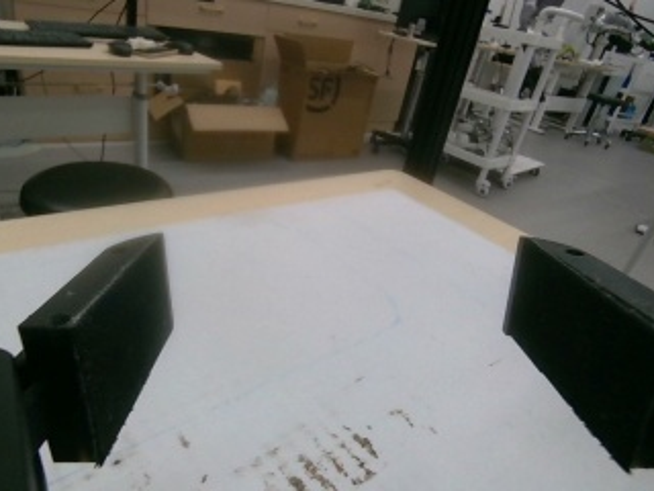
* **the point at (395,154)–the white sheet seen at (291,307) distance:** 2.89 m
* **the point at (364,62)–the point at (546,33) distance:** 1.12 m
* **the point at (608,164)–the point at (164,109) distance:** 3.72 m
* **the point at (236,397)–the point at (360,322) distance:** 0.12 m
